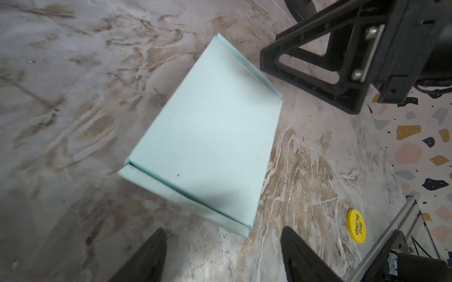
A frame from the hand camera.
Planning a pinch grasp: is the light-blue paper box narrower than the 22 cm finger gap? (yes/no)
yes
Where along the depth axis is the light-blue paper box, counting from the camera? Tell me briefly.
The camera is 11.8 cm from the light-blue paper box.
